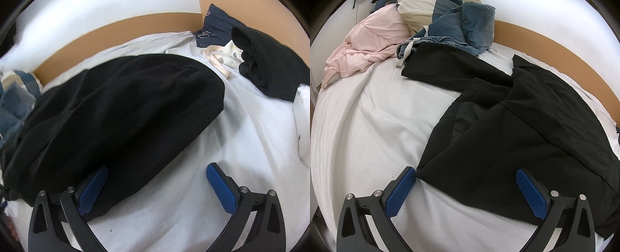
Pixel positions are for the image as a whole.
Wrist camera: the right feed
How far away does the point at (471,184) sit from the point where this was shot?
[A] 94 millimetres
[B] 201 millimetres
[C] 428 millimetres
A
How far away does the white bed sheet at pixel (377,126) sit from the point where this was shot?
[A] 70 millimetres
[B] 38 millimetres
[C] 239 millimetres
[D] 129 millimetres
D
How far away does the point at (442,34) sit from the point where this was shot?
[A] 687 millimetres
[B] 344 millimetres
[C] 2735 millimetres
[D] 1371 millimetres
B
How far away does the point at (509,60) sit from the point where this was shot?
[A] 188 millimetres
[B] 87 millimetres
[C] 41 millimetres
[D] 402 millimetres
D
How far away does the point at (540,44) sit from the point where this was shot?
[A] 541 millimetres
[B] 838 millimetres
A
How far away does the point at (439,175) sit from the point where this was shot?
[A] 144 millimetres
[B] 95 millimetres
B
